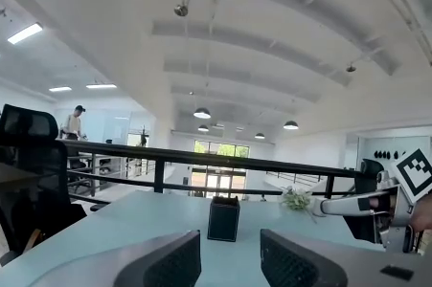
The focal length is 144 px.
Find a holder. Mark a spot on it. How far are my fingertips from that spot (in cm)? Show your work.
Where the fingertips would meet: at (244, 227), depth ≈ 11.0 cm
Holder: at (224, 220), depth ≈ 42.2 cm
Forward = object depth − fingertip depth = 42.2 − 11.0 = 31.2 cm
Right of the fingertips ≈ -3.7 cm
Down from the fingertips ≈ 12.9 cm
Total distance = √(forward² + right² + down²) = √(31.2² + (-3.7)² + 12.9²) = 34.0 cm
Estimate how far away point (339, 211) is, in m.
0.190
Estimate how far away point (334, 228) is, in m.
0.557
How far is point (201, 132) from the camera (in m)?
7.094
